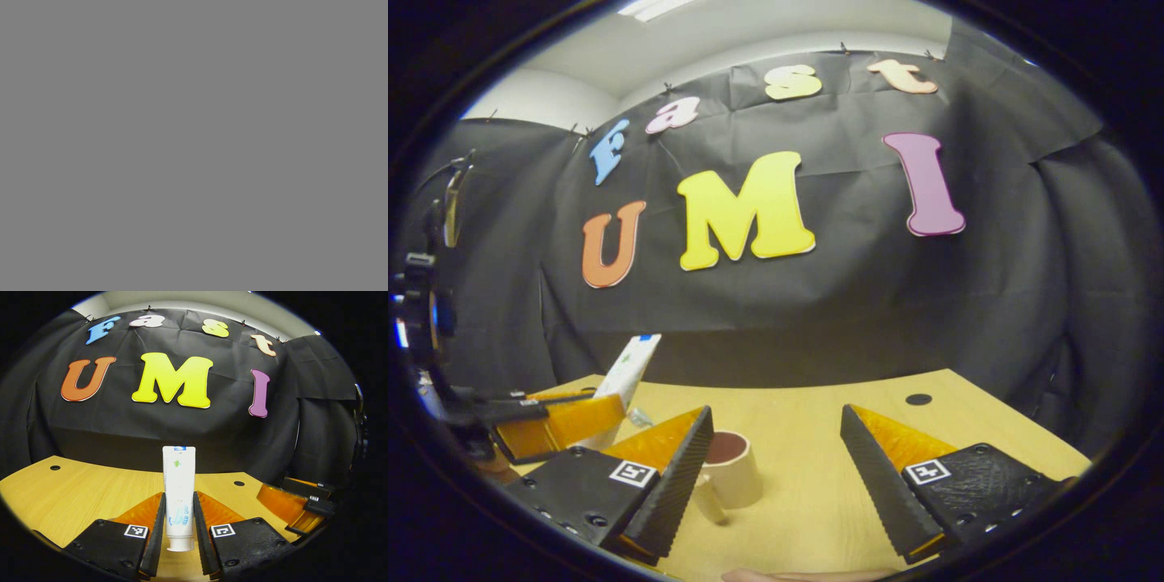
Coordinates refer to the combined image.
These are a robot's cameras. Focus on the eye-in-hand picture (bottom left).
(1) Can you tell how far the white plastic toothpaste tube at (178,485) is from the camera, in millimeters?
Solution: About 123 millimeters.
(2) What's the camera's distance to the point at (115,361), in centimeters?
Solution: About 42.5 centimeters.
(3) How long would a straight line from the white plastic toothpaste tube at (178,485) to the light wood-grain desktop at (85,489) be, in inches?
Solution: About 14.4 inches.
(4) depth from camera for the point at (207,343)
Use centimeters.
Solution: About 55.2 centimeters.
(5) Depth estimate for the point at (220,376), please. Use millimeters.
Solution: About 569 millimeters.
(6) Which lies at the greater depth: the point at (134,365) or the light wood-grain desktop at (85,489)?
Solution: The point at (134,365).
